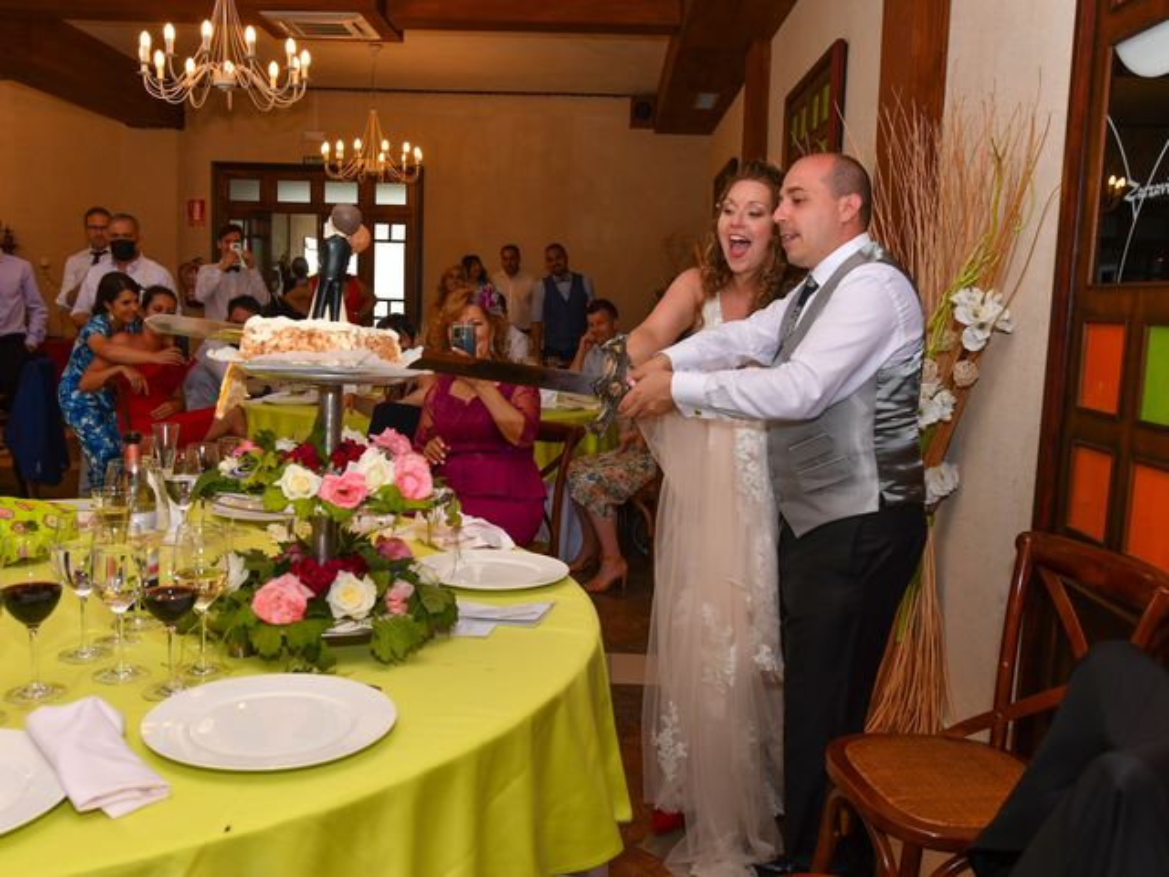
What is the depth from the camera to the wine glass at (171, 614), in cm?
143.5
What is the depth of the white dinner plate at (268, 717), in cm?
132.8
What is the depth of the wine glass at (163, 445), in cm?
222.3
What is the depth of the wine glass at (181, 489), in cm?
215.2
